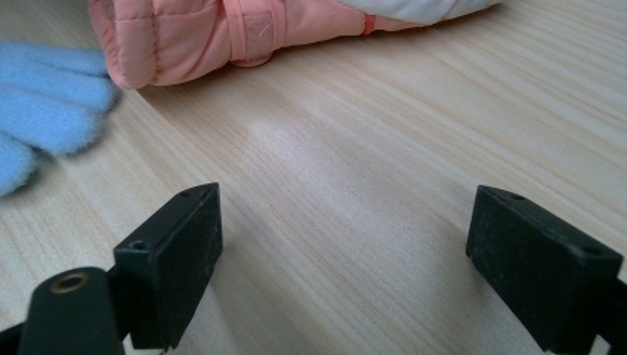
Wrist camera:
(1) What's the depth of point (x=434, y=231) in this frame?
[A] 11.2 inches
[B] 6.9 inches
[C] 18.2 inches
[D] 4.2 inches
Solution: D
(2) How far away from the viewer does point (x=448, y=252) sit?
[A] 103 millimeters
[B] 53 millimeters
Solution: A
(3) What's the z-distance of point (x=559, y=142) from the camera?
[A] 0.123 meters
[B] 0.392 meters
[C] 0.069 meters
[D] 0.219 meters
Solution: A
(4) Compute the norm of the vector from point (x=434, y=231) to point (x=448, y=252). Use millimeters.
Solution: 8 millimeters
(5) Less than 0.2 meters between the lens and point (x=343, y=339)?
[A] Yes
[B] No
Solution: A
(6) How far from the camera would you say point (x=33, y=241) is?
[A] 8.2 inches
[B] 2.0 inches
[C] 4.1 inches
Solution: C
